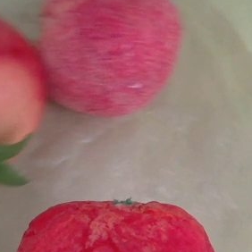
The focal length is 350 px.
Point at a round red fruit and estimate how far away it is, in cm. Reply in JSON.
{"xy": [109, 37], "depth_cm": 11.2}
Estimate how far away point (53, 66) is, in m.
0.119
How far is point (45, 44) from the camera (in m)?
0.120
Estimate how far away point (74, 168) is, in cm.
15.4
